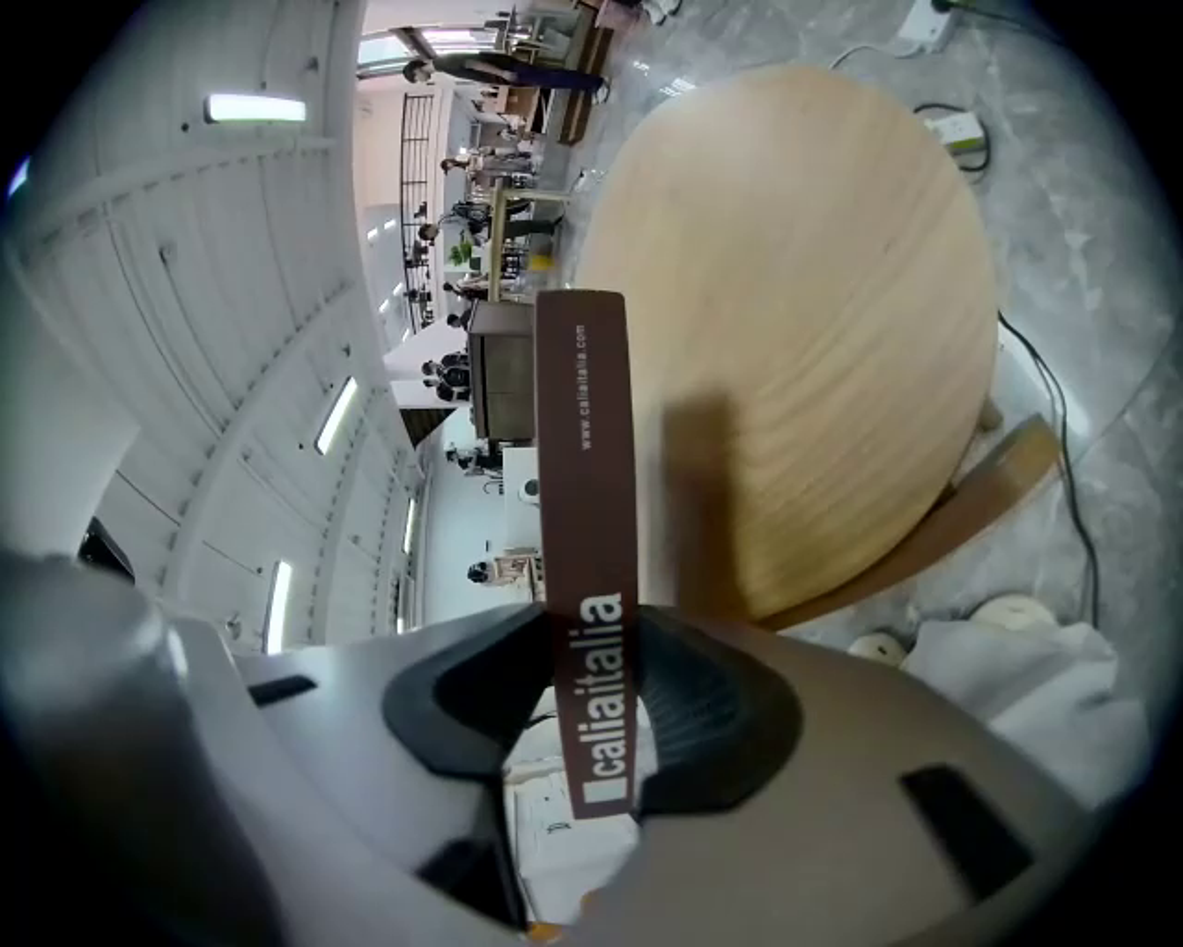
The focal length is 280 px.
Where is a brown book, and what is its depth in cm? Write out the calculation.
Location: (585, 407)
Endpoints: (542, 555), (634, 551)
Size in pixels = √((634 − 542)² + (555 − 551)²) = 92 px
Actual size ≈ 3.1 cm
Distance from the camera = focal length × actual size ÷ size in pixels = 280 × 3.1 ÷ 92 = 9.4 cm
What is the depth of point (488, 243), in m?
1.77
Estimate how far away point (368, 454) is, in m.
3.09
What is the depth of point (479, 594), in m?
3.86
